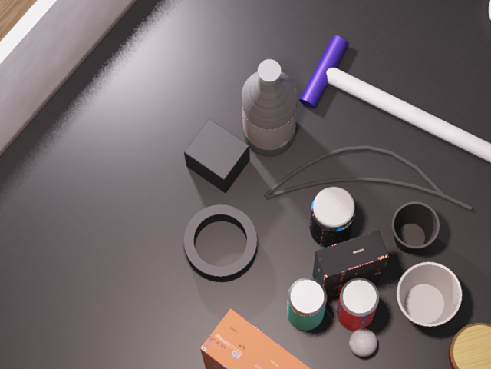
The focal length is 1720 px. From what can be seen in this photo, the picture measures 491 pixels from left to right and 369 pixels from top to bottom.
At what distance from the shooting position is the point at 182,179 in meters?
2.511

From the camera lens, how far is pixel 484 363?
7.896 feet

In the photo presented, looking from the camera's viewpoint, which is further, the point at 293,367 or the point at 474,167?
the point at 474,167

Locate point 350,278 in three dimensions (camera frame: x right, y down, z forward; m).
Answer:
(0.145, 0.129, 2.363)

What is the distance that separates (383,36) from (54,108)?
49.8cm

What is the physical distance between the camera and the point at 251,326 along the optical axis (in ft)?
7.266

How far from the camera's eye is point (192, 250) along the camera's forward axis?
95.93 inches

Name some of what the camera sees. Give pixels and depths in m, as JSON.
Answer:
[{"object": "ball", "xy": [363, 342], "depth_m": 2.411}]

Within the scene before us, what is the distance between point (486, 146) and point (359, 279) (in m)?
0.308

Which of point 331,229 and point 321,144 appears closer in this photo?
point 331,229

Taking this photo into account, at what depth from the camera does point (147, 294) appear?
8.110 ft

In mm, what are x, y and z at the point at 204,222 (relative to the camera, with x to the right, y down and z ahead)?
(-59, 54, 2465)

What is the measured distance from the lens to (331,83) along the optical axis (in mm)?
2526

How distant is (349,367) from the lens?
8.015 feet

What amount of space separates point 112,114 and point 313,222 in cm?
36.0

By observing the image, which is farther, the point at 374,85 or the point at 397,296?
the point at 374,85

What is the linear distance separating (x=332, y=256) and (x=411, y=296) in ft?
0.703

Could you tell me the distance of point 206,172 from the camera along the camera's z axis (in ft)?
8.061
